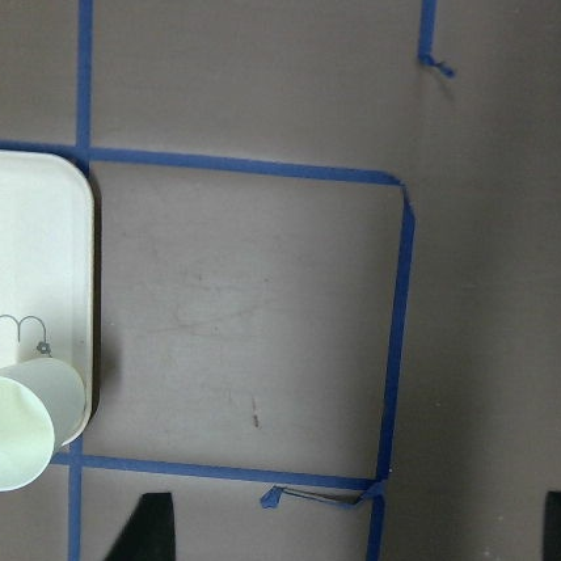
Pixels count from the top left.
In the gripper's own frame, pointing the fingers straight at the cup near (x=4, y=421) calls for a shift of 24.6 cm to the left and 7.5 cm down.
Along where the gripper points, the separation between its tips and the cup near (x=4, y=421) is 28.0 cm.
